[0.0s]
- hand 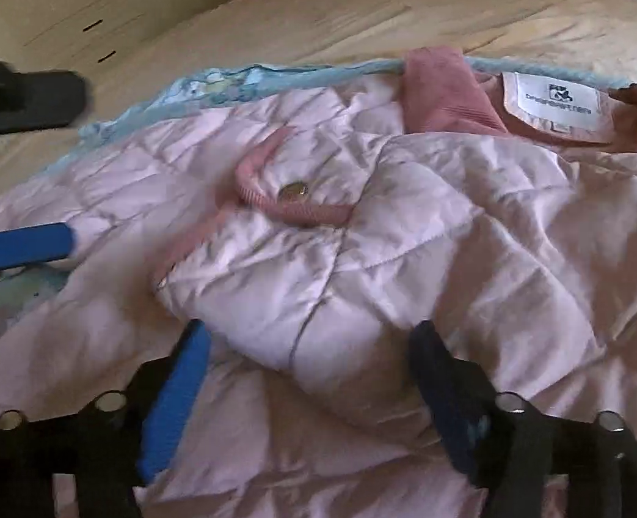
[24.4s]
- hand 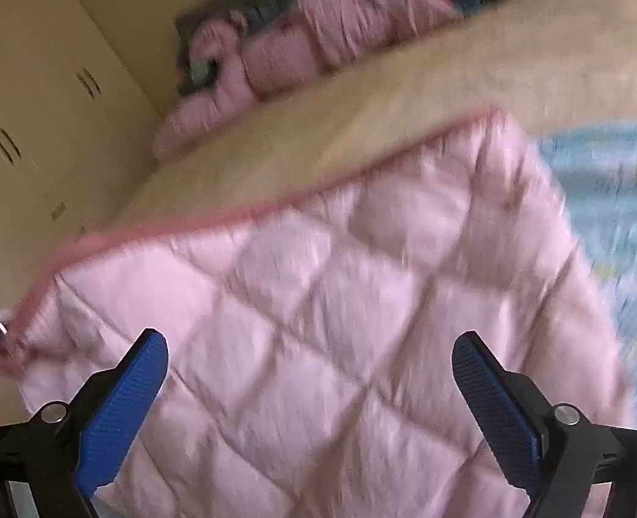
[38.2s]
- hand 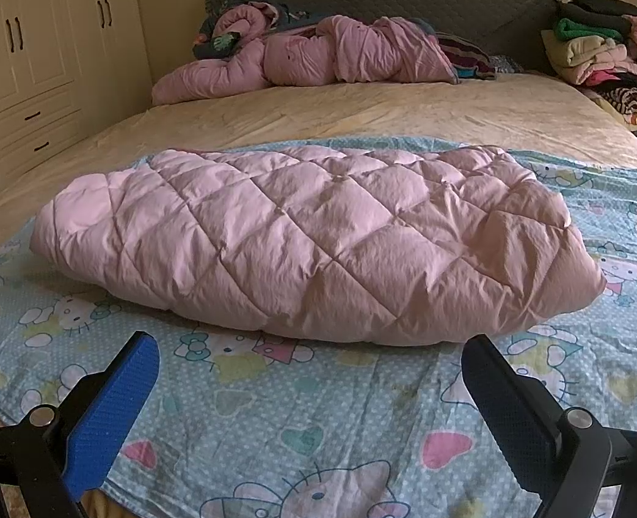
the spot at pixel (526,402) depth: 3.0 inches
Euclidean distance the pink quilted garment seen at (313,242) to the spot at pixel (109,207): 9.8 inches
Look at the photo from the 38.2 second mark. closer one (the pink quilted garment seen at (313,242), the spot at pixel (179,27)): the pink quilted garment seen at (313,242)
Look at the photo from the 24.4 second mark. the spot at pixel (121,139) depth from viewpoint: 91.2 inches
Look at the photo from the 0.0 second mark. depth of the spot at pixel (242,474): 4.8 inches
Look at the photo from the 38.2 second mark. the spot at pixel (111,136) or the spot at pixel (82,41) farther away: the spot at pixel (82,41)
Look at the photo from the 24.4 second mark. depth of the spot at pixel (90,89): 82.5 inches
